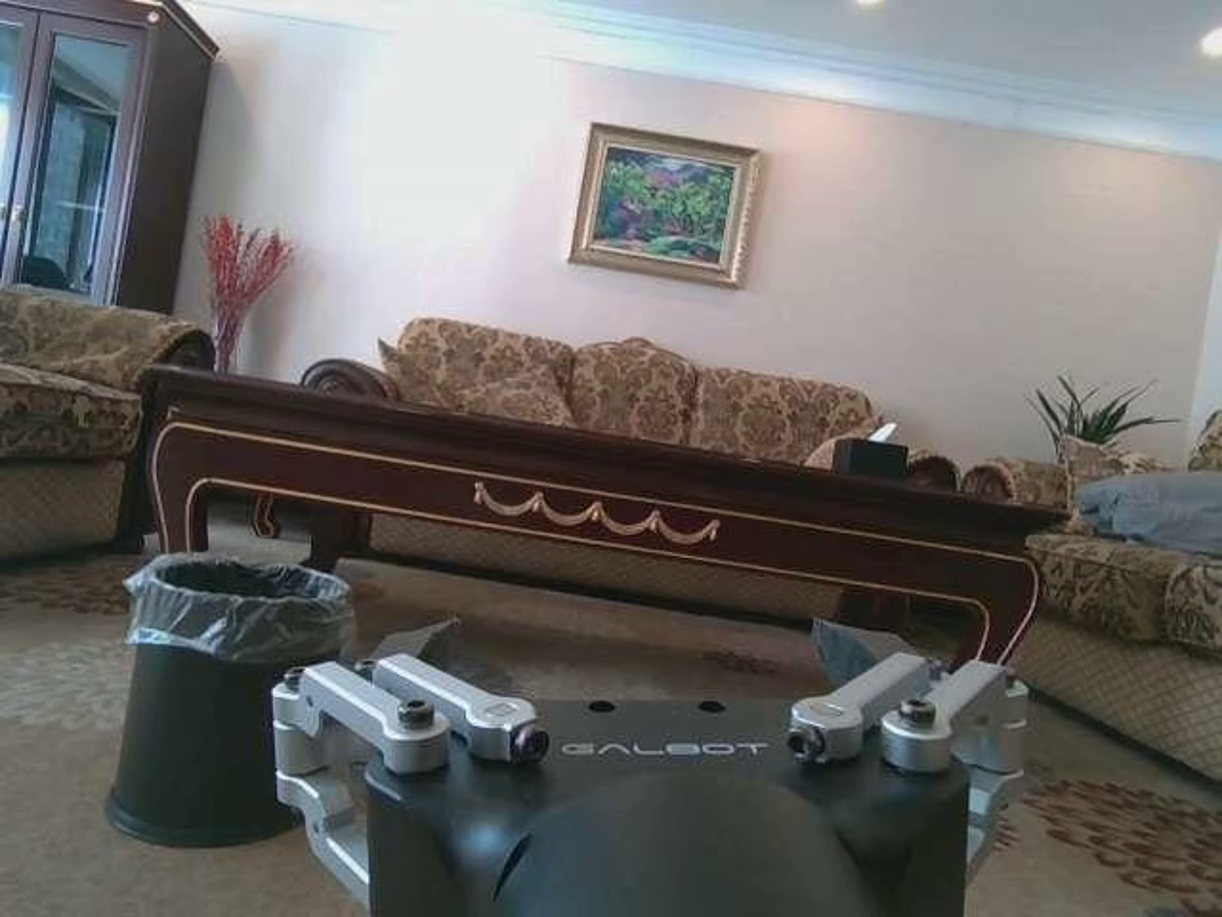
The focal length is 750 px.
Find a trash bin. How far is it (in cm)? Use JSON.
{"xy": [218, 631], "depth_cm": 74.7}
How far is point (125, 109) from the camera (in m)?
3.048
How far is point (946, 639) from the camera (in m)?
2.675
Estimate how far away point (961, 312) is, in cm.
345.1
